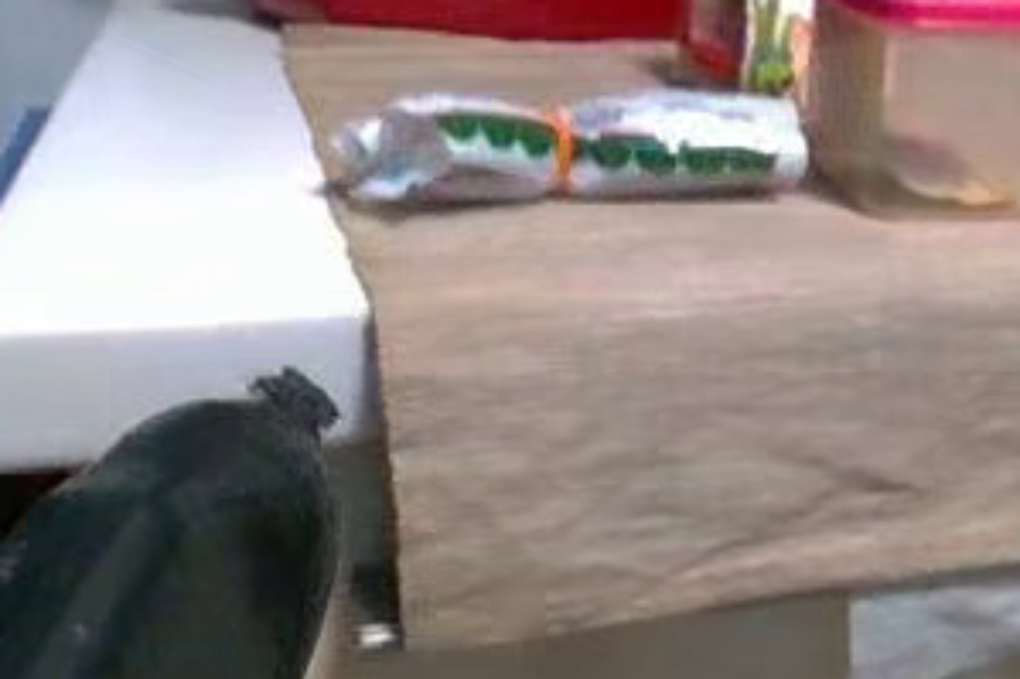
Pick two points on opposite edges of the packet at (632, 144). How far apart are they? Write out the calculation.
Actual size ≈ 14.4 cm
Edges: (329, 153), (803, 140)
Size in the image = √((803 - 329)² + (153 - 140)²) = 474 px
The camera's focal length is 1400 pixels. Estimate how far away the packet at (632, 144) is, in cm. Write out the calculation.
Depth = focal length × actual size / size in the image = 1400 × 14.4 / 474 = 42.5 cm
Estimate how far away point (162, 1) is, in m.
0.726
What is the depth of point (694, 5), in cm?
58.1
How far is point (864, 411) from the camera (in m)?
0.384
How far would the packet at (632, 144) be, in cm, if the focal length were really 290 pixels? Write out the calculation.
Depth = focal length × actual size / size in the image = 290 × 14.4 / 474 = 8.8 cm
